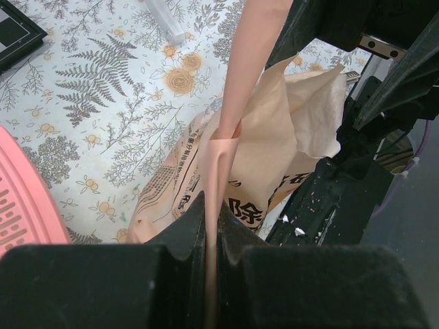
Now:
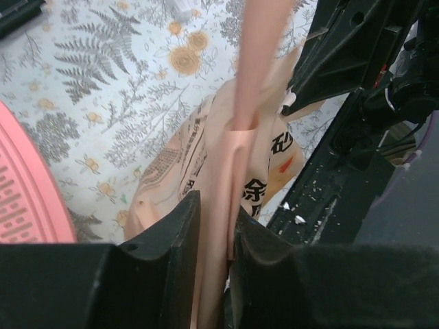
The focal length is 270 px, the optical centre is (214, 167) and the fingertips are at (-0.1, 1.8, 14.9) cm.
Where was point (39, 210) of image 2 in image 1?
[39, 231]
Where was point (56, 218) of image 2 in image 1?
[56, 239]
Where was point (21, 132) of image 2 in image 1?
[22, 155]
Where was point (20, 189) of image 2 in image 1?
[21, 211]
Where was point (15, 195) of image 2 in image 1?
[16, 217]
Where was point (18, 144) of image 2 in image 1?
[19, 167]
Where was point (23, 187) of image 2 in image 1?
[24, 209]
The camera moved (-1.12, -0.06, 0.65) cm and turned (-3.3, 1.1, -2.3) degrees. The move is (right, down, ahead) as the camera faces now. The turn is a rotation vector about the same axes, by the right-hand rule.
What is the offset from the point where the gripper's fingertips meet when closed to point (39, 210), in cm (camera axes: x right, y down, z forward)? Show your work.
Same point in image 1: (39, 231)
Lens distortion: small
With the camera's turn undone = (39, 231) rotated by (3.3, -1.1, 2.3) degrees = (31, 208)
Disparity in x = 31 − 39 = -8 px, too small to triangulate
Depth by eye ≈ 22.7 cm
Right of the camera ≈ -14.9 cm
Down from the camera ≈ 3.7 cm
Offset = (right, down, depth) − fingertips = (-14.9, 3.7, 22.7) − (-0.1, 1.8, 14.9) = (-14.8, 1.9, 7.8) cm
Between the fingers? no
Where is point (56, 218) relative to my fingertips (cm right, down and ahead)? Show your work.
Same point in image 1: (56, 239)
Lens distortion: small
With the camera's turn undone = (56, 239) rotated by (3.3, -1.1, 2.3) degrees = (49, 217)
Disparity in x = 49 − 56 = -7 px, too small to triangulate
Depth by eye ≈ 23.3 cm
Right of the camera ≈ -13.8 cm
Down from the camera ≈ 4.5 cm
Offset = (right, down, depth) − fingertips = (-13.8, 4.5, 23.3) − (-0.1, 1.8, 14.9) = (-13.7, 2.7, 8.4) cm
Between the fingers? no
